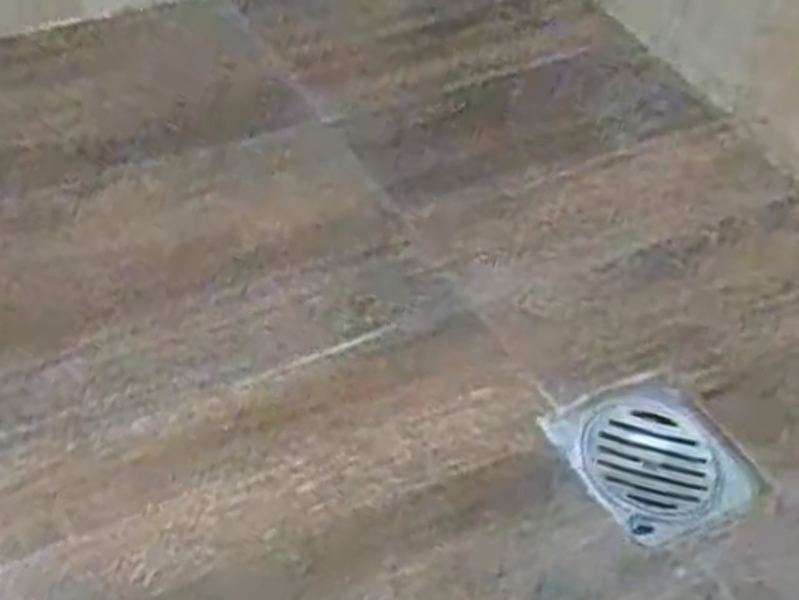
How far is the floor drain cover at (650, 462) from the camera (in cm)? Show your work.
Edge pixels: (592, 394), (717, 528)
Physical span ~ 12.8 cm
Span in pixels = sqrt((717 - 592)**2 + (528 - 394)**2) = 183 px
Focal length ~ 1030 px
Depth = focal length * physical span / span in pixels = 1030 * 12.8 / 183 = 72.0 cm
